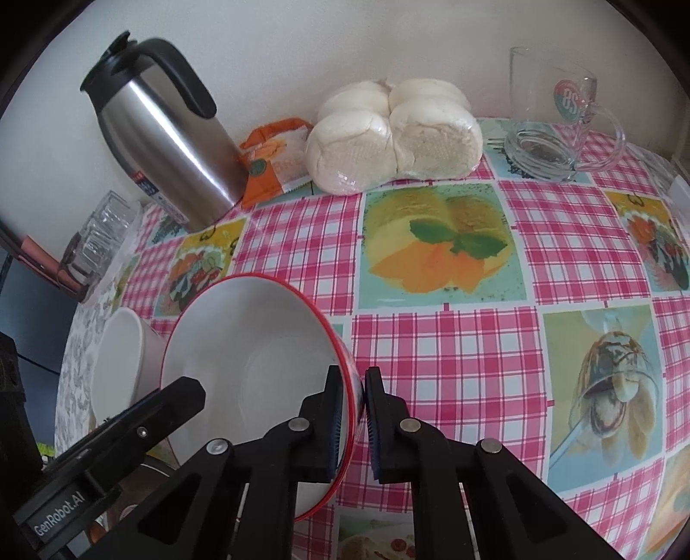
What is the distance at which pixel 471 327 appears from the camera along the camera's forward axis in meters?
0.149

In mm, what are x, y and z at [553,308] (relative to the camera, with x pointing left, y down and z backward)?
(-132, 3, -134)

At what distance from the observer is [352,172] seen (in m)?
0.199

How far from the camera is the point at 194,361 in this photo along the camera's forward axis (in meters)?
0.130

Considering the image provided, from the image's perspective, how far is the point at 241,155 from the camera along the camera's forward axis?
0.878ft

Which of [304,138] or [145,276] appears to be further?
[145,276]

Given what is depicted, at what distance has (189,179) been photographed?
230 mm

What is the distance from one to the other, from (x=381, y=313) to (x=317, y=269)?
62 millimetres

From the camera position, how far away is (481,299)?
6.01 inches

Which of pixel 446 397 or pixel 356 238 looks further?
pixel 356 238

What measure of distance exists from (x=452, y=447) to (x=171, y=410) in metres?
0.115

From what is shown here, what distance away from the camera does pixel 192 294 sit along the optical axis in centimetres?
23.9

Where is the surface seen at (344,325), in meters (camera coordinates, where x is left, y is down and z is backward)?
(0.003, 0.014, -0.174)

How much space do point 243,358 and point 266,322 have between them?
29mm

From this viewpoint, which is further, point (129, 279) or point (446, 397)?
point (129, 279)

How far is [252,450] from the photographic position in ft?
0.223

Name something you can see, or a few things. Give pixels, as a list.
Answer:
- glass mug (556,116)

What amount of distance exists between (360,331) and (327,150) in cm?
13.8
